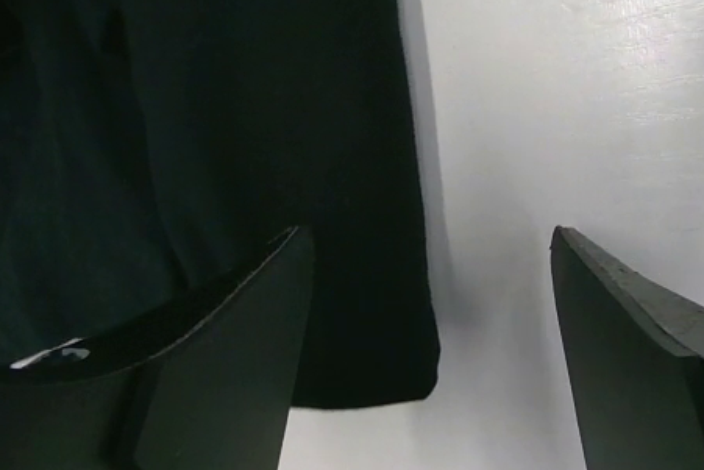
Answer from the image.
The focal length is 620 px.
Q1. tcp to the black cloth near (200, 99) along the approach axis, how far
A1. Roughly 54 millimeters ahead of the tips.

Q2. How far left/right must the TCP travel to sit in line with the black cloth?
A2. 72 millimeters left, roughly.

